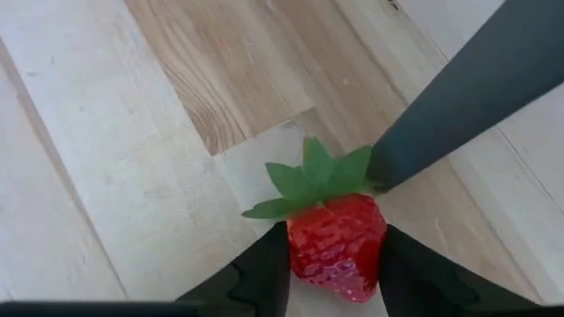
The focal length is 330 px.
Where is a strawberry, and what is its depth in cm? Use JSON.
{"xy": [337, 226], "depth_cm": 9.5}
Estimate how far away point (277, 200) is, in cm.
11.0
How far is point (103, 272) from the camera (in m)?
0.101
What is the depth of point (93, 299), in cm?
9.9
